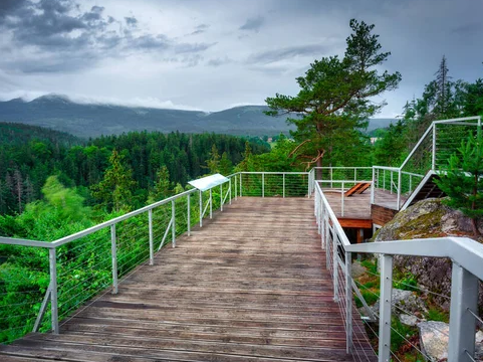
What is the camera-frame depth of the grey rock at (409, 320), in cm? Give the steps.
Edges: (399, 318), (417, 321)
Actual size parallel to the image plane: about 27.4 cm
Size in the image = sqrt((417 - 399)^2 + (321 - 318)^2) = 18 px
Focal length: about 320 px
Distance = focal length * actual size / size in the image = 320 * 27.4 / 18 = 487.1 cm
